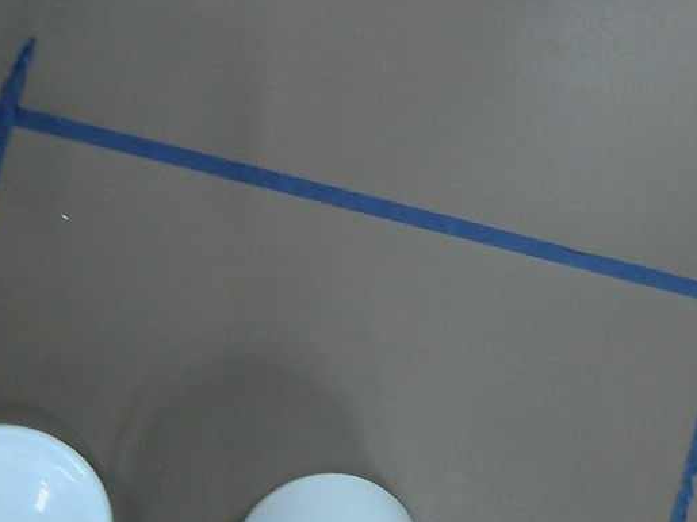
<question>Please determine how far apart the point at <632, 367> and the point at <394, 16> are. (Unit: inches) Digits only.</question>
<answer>8.9</answer>
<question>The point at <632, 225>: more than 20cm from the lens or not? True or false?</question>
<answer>true</answer>
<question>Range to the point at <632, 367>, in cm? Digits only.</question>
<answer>34.4</answer>
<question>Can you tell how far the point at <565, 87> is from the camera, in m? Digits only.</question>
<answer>0.338</answer>
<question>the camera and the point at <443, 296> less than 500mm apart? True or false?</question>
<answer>true</answer>
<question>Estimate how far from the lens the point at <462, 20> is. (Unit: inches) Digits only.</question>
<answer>13.0</answer>
